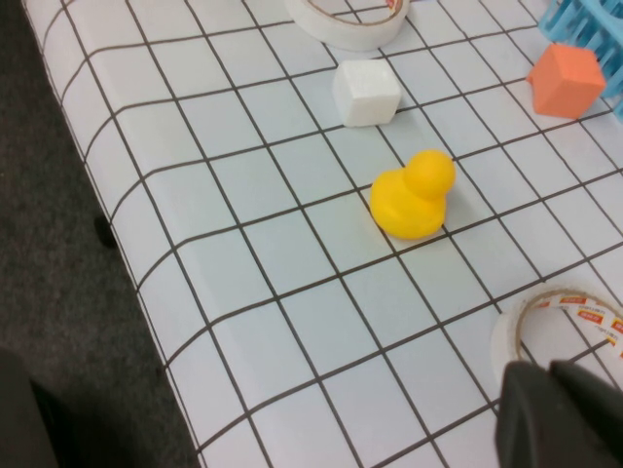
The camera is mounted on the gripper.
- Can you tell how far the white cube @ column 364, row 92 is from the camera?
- 392 mm
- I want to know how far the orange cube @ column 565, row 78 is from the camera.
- 435 mm
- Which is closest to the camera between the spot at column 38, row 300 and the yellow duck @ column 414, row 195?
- The yellow duck @ column 414, row 195
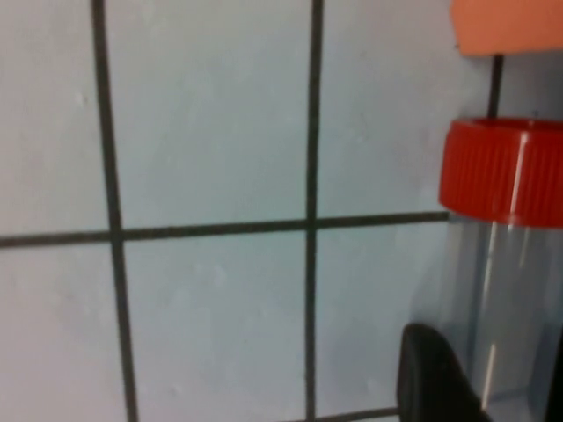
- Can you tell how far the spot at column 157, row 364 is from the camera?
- 136 mm
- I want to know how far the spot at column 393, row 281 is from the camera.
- 141 mm
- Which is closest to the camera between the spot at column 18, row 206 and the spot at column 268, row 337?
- The spot at column 18, row 206
